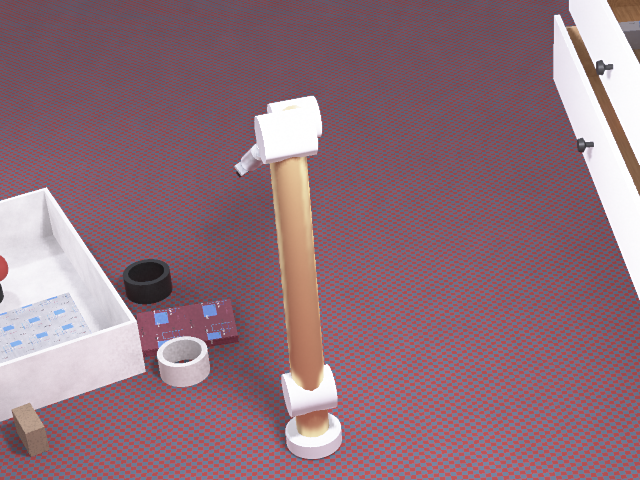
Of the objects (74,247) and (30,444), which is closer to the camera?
(30,444)

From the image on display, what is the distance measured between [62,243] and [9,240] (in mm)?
130

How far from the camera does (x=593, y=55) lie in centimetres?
266.2

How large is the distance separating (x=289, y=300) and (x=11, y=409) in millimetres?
612

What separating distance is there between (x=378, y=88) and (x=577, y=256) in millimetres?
941

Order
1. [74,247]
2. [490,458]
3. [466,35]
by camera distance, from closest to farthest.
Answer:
[490,458] → [74,247] → [466,35]

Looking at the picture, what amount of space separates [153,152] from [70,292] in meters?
0.617

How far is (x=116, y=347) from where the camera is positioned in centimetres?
267.4

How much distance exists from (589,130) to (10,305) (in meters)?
1.250

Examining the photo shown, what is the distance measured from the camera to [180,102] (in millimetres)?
3715

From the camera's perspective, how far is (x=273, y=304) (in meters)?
2.892

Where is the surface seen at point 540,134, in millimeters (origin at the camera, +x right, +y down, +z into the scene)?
(536, -256, 3418)

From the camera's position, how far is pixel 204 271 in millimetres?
3016

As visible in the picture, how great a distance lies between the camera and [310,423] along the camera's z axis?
2457 millimetres

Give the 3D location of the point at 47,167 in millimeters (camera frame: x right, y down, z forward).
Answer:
(-671, -179, 3465)

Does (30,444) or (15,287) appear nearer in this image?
(30,444)

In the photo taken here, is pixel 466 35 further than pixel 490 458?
Yes

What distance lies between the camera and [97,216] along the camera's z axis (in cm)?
324.6

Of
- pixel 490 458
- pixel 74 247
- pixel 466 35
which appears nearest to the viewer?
pixel 490 458

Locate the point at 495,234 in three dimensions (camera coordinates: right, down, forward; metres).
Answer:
(0.381, -0.012, 3.053)

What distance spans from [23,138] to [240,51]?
697mm

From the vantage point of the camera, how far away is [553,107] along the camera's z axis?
353.2 cm

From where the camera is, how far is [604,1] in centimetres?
255.3
